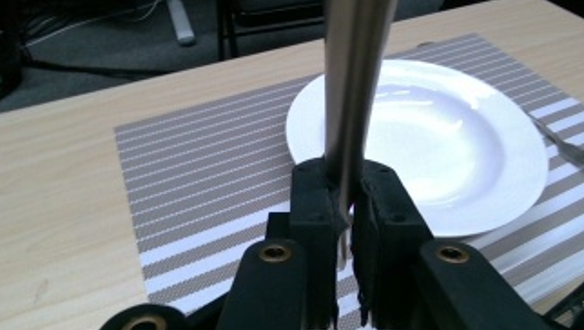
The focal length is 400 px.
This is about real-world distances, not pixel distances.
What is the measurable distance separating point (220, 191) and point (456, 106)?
23.0 cm

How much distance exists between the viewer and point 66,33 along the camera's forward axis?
1.76 meters

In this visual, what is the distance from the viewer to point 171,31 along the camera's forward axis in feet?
5.80

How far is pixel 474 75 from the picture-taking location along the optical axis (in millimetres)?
439

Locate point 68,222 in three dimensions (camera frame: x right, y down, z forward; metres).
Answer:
(-0.171, 0.044, 0.306)

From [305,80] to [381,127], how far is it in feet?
0.36

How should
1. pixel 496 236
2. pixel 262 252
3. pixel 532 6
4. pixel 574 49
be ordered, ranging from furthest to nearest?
1. pixel 532 6
2. pixel 574 49
3. pixel 496 236
4. pixel 262 252

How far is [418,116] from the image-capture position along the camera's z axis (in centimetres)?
37.5

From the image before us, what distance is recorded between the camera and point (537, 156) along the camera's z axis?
301 millimetres

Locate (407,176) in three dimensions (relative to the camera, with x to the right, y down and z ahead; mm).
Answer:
(96, 10, 325)

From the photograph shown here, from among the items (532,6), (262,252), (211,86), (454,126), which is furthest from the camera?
(532,6)

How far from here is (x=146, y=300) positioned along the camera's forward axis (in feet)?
0.86

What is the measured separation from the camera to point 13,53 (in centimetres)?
146.0

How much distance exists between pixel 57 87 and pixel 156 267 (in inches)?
57.90

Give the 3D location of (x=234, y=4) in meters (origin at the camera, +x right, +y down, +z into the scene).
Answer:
(-0.151, -0.426, 1.061)

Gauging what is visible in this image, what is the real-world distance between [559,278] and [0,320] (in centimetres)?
37.5

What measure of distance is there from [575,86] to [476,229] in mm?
290

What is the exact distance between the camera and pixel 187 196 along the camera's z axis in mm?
321

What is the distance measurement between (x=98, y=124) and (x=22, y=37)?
167.8 cm

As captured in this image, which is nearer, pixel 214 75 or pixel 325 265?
pixel 325 265

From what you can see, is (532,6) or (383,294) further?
(532,6)

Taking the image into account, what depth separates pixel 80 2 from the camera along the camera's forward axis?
6.134 feet
